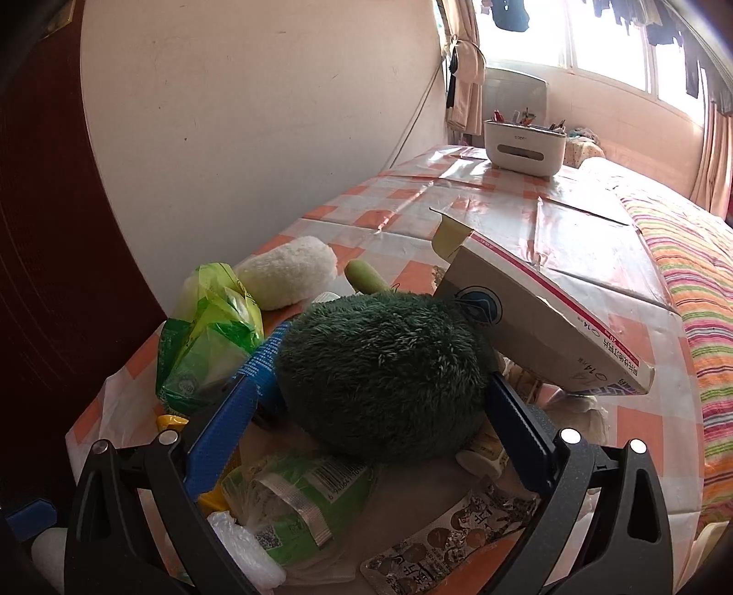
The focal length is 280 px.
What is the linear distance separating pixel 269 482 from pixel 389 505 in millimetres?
70

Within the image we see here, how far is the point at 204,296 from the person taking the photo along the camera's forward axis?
7.53 inches

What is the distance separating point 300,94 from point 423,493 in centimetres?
74.5

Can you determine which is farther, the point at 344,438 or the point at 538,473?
the point at 344,438

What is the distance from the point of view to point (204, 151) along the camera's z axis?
1.324 ft

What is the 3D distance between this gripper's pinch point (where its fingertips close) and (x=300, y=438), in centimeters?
7.6

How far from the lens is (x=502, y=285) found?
11.1 centimetres

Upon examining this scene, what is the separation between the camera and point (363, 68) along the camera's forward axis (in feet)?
2.134

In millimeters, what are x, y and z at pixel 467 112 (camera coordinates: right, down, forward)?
(558, -1050, 1242)

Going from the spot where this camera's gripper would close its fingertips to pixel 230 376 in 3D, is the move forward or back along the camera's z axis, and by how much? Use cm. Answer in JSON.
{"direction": "forward", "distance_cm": 4.4}

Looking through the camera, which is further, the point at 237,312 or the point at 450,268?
the point at 237,312

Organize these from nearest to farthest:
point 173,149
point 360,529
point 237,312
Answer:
point 360,529 → point 237,312 → point 173,149

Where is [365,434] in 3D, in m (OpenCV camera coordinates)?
(-0.001, 0.051, 0.100)

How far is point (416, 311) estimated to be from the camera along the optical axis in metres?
0.111

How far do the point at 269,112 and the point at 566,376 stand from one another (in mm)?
659

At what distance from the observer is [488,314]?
119 mm

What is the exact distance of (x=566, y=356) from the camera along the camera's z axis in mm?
109

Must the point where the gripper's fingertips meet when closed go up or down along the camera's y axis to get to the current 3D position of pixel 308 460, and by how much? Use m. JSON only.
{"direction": "down", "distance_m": 0.040}

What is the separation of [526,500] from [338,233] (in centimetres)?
35.6

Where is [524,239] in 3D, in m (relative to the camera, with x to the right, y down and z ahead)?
(0.204, -0.080, 0.322)

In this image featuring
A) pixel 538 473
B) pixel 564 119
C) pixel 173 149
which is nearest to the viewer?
pixel 538 473

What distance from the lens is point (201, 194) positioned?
435 millimetres

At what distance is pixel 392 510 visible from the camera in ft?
0.406

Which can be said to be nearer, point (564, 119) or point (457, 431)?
point (457, 431)

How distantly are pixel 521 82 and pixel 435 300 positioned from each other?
2045 mm

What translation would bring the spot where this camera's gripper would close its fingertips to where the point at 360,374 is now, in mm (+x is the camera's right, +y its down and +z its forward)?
(-4, -11, -33)

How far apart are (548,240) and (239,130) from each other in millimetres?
577
